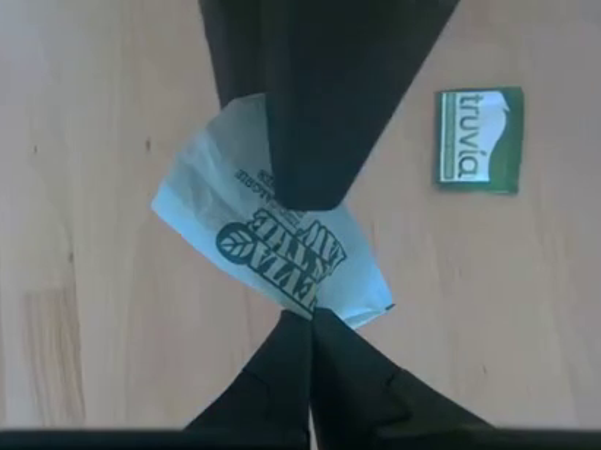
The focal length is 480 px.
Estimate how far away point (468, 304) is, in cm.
22.4
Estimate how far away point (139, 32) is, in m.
0.273
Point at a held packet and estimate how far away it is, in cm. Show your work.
Pixel: (287, 256)
Edges: (195, 137), (325, 307)
Size in the image = √((325 - 195)² + (307 - 137)²) = 214 px
Real size ≈ 4.6 cm
Distance = focal length · real size / size in the image = 480 · 4.6 / 214 = 10.3 cm
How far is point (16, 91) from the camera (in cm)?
28.4
